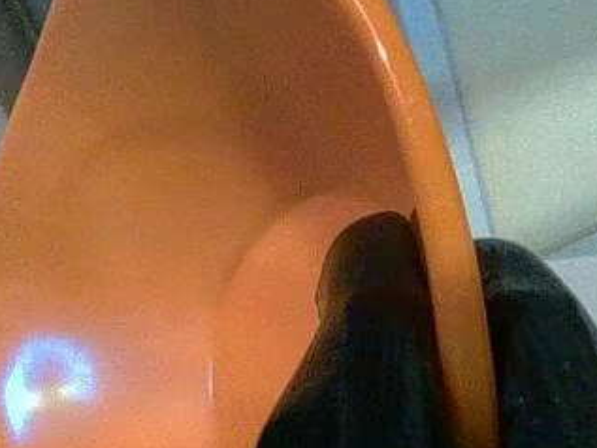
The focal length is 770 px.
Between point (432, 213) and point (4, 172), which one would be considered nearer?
point (432, 213)

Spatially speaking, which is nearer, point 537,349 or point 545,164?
point 537,349

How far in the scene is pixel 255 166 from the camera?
0.508 ft

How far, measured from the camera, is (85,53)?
16.3 cm

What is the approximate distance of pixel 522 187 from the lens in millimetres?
441

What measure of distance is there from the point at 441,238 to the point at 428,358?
0.036 ft

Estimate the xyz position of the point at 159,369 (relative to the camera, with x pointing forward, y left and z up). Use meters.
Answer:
(0.199, 0.035, -0.037)

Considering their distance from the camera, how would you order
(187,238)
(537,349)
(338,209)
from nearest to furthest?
(537,349) → (338,209) → (187,238)

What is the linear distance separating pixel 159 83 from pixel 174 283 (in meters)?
0.054

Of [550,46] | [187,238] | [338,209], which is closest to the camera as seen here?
[338,209]

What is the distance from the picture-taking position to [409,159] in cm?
7.2

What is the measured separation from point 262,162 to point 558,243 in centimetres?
35.4

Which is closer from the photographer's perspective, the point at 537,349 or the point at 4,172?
the point at 537,349

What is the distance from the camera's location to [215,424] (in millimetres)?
190

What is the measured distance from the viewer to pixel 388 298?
0.070m

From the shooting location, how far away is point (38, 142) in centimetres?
18.7

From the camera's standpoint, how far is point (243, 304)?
0.575 feet

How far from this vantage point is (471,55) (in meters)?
0.391

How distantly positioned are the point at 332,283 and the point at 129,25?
0.307 feet

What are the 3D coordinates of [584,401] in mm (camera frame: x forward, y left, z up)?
(61, -23, -15)

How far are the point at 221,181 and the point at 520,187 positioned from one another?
312 mm

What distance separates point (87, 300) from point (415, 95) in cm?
15.3

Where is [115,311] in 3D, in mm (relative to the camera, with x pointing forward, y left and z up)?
(203, 46, -22)
